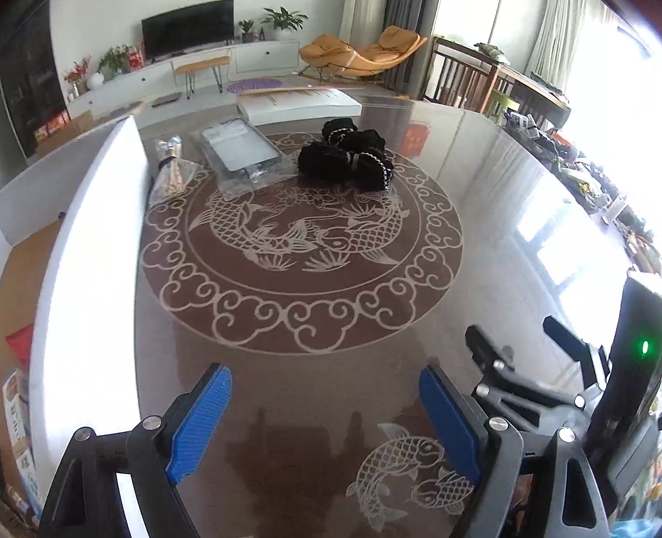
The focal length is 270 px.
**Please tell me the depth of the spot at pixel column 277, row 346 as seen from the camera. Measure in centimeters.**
about 18.4 cm

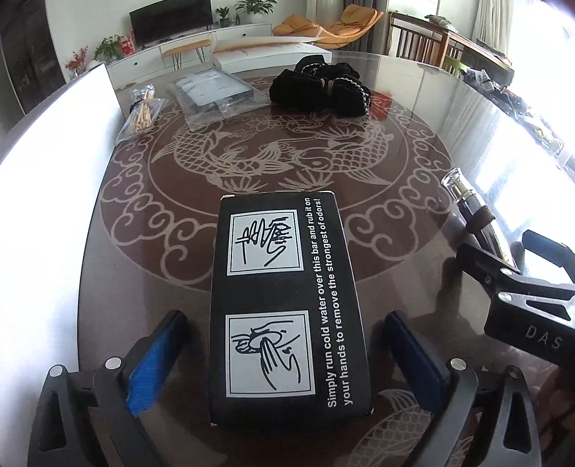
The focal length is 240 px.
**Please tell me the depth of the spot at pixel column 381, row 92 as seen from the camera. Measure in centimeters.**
about 28.0 cm

